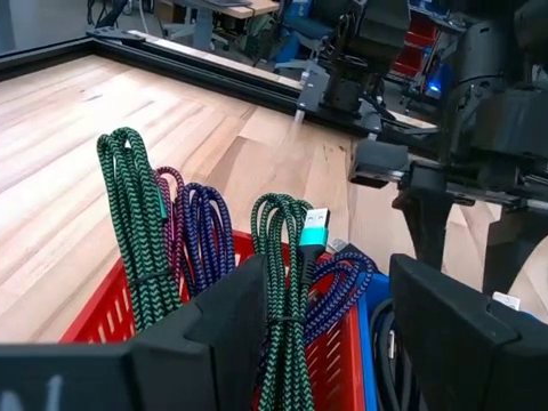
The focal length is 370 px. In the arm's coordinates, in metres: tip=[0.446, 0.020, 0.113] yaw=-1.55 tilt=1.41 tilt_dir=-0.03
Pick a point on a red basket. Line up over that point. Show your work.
Red basket: pixel (103, 324)
Going straight down, the gripper lands at: (279, 396)
Gap right in the image ≈ -0.075 m
Gap up in the image ≈ 0.023 m
Image right, in the arm's axes = (cos(yaw), sin(yaw)) = (cos(-1.55), sin(-1.55)) = (0.021, -1.000)
Image up, in the arm's axes = (-sin(yaw), cos(yaw)) = (1.000, 0.021)
Move = gap right × image right + gap up × image up = -0.075 × (0.021, -1.000) + 0.023 × (1.000, 0.021) = (0.021, 0.075) m
Target = tip + move = (0.446, 0.020) + (0.021, 0.075) = (0.467, 0.095) m
Distance to move = √(0.021² + 0.075²) = 0.078 m
Lined up before moving (within 0.02 m)? 0.078 ≥ 0.02, so no
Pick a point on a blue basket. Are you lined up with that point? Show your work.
Blue basket: pixel (377, 292)
Going straight down, the gripper lands at: (279, 396)
Gap right in the image ≈ 0.051 m
Gap up in the image ≈ 0.067 m
Image right, in the arm's axes = (cos(yaw), sin(yaw)) = (cos(-1.55), sin(-1.55)) = (0.021, -1.000)
Image up, in the arm's axes = (-sin(yaw), cos(yaw)) = (1.000, 0.021)
Move = gap right × image right + gap up × image up = 0.051 × (0.021, -1.000) + 0.067 × (1.000, 0.021) = (0.068, -0.050) m
Target = tip + move = (0.446, 0.020) + (0.068, -0.050) = (0.514, -0.030) m
Distance to move = √(0.068² + (-0.050)²) = 0.084 m
Lined up (within 0.02 m)? 0.084 ≥ 0.02, so no
